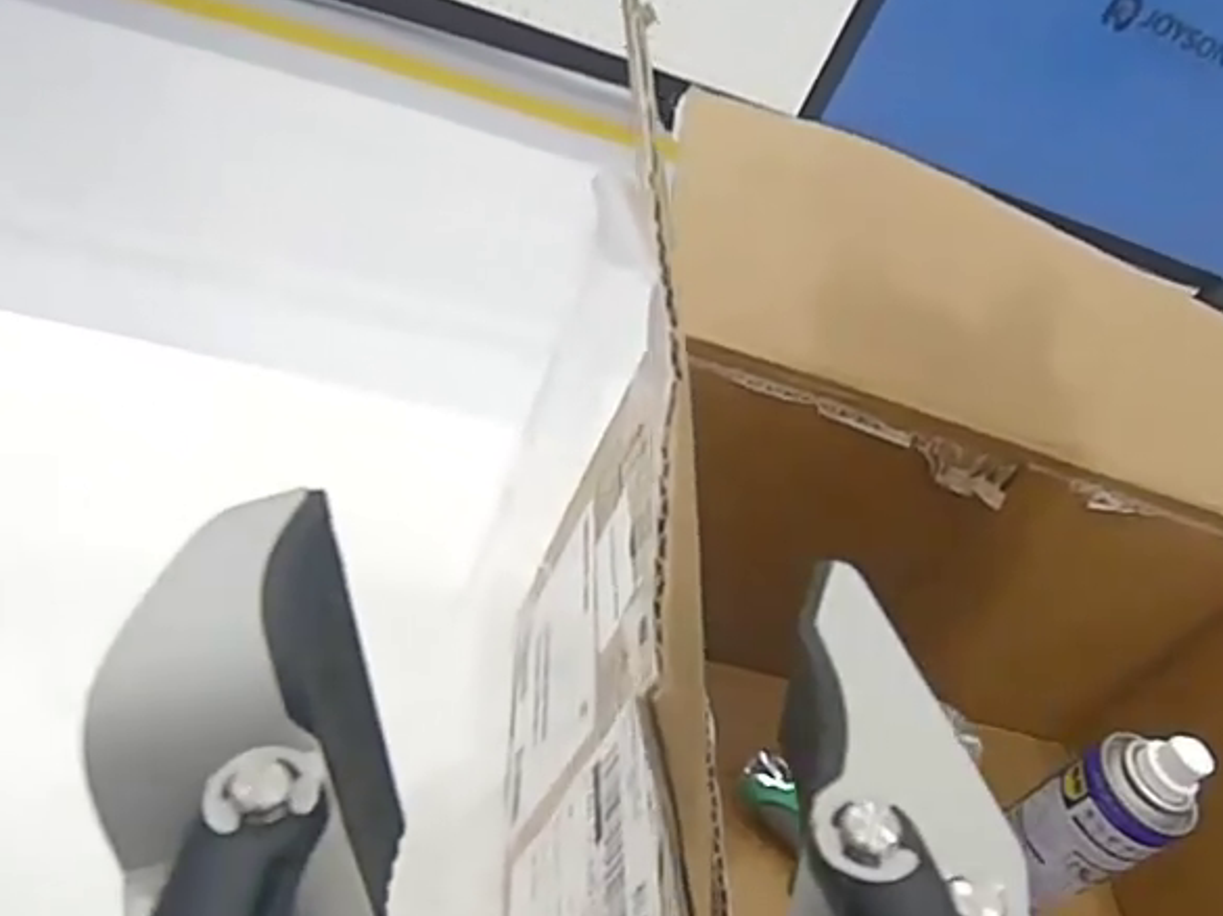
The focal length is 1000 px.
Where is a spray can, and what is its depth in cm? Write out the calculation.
Pixel: (1123, 795)
Opposite edges: (1079, 755), (1140, 860)
Size in the image = √((1140 - 1079)² + (860 - 755)²) = 121 px
Actual size ≈ 4.4 cm
Distance = focal length × actual size / size in the image = 1000 × 4.4 / 121 = 36.4 cm
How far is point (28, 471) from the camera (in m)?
0.412
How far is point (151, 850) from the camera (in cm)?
9.1
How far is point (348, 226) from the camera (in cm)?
176.8
